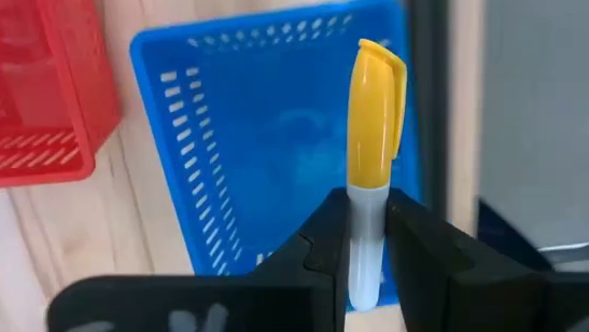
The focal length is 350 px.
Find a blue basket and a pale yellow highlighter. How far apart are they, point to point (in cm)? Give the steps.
Blue basket: at (243, 77), depth ≈ 20.1 cm
Pale yellow highlighter: at (378, 79), depth ≈ 8.5 cm
Difference in the image plane ≈ 6.6 cm
Depth difference = 20.1 - 8.5 = 11.6 cm
Straight-line distance = √(difference in the image plane² + depth difference²) = √(6.6² + 11.6²) = 13.3 cm
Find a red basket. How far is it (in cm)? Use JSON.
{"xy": [53, 101], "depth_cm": 19.3}
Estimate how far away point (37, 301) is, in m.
0.23
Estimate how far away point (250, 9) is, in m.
0.19
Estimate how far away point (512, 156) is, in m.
1.15
